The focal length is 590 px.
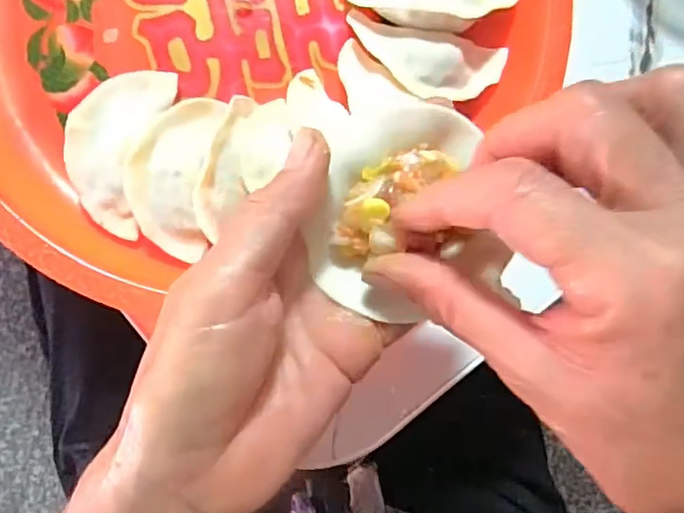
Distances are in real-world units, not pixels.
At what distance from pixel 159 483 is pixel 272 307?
0.206ft

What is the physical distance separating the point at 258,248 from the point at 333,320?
4.0 cm

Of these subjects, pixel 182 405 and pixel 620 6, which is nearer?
pixel 182 405

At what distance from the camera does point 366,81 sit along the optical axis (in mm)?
285

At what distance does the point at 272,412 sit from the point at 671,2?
0.965ft

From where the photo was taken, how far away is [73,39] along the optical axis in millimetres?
287

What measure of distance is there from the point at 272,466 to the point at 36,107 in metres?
0.208

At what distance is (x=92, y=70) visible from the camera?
28.5 cm

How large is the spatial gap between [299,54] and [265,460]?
7.78 inches

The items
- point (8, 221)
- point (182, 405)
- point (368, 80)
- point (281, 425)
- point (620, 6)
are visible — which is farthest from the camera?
point (620, 6)

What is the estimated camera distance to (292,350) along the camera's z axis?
7.94 inches

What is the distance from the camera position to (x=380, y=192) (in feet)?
0.644

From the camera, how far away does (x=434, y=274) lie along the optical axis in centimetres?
18.2

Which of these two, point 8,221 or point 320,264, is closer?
point 320,264

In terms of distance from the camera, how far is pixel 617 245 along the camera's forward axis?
0.141 metres

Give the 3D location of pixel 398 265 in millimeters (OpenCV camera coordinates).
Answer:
(18, 3, 185)

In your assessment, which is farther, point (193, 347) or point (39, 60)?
point (39, 60)

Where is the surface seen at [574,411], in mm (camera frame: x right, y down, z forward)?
(64, 43, 161)

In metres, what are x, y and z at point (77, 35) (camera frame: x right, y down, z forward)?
(-0.127, -0.105, 0.287)

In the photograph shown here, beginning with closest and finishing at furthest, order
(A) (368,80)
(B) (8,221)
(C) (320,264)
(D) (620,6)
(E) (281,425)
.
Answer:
1. (E) (281,425)
2. (C) (320,264)
3. (B) (8,221)
4. (A) (368,80)
5. (D) (620,6)

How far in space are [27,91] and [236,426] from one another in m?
0.201

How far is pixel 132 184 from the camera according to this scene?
0.261 metres

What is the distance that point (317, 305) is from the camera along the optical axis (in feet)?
0.675
